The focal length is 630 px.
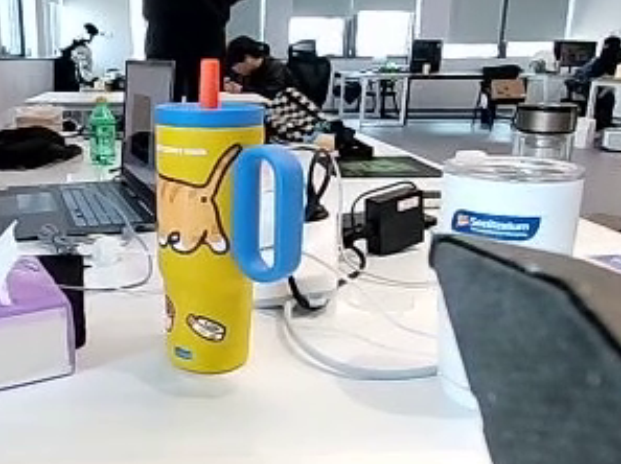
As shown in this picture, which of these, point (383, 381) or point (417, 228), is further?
point (417, 228)

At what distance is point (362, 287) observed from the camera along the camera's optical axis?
0.710 meters

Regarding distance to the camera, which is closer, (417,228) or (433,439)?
(433,439)

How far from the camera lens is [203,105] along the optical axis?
458 millimetres

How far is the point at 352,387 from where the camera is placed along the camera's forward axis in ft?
1.637

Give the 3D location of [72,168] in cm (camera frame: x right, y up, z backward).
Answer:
(-50.7, 13.6, -128.4)

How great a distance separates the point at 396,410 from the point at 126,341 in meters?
0.230

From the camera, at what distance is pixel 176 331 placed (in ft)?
1.640

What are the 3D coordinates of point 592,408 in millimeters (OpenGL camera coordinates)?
(26, -17, -68)

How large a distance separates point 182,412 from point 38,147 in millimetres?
1035

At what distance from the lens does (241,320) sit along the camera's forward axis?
0.502 meters

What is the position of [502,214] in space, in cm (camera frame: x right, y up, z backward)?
(12.1, 1.2, -44.0)

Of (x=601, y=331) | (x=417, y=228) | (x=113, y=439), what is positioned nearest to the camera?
(x=601, y=331)

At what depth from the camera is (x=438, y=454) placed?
16.73 inches

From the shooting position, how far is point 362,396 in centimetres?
48.9

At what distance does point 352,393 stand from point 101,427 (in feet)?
0.606

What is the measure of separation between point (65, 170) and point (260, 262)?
931mm

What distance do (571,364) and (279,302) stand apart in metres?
0.565

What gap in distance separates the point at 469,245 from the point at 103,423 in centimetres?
38.6

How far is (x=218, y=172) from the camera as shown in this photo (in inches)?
17.94

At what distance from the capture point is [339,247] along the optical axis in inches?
29.70

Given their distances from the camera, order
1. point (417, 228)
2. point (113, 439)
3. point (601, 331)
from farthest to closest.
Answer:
point (417, 228)
point (113, 439)
point (601, 331)
